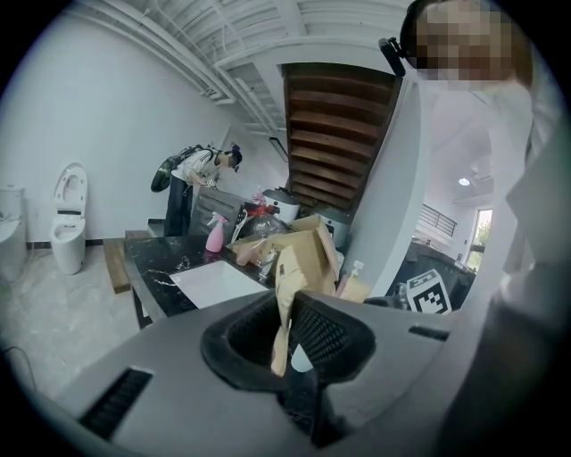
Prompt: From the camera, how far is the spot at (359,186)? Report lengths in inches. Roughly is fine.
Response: 80

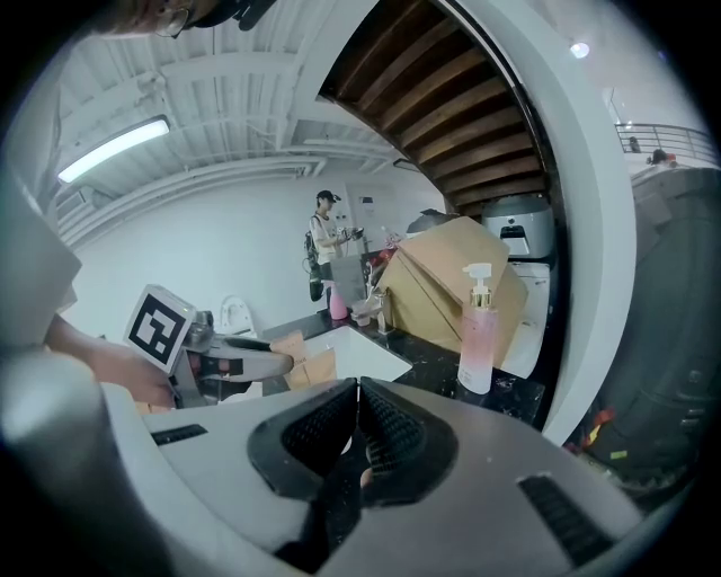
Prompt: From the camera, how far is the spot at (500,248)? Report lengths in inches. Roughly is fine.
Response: 22

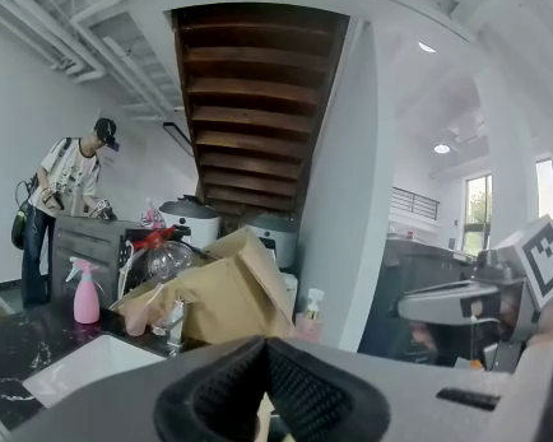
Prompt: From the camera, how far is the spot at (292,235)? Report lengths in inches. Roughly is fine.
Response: 66

